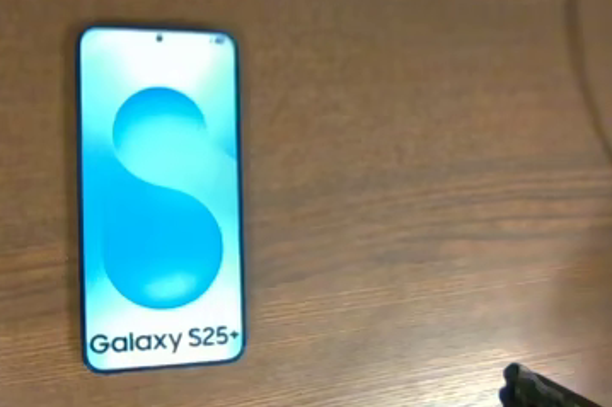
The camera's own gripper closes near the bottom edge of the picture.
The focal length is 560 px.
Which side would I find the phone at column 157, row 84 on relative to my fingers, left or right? Left
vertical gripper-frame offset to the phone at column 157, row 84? 11mm up
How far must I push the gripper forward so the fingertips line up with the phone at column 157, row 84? Around 187mm
